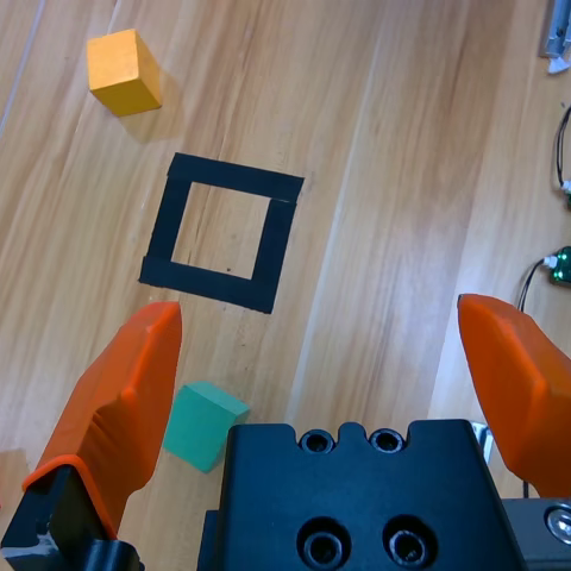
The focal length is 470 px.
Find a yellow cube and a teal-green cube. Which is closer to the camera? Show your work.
Yellow cube: at (124, 71), depth ≈ 32.8 cm
Teal-green cube: at (204, 413), depth ≈ 28.7 cm
Depths: 28.7 < 32.8
Closer to the camera: teal-green cube
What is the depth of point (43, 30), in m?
0.39
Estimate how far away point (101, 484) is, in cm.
8.7
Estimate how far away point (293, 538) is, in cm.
6.5
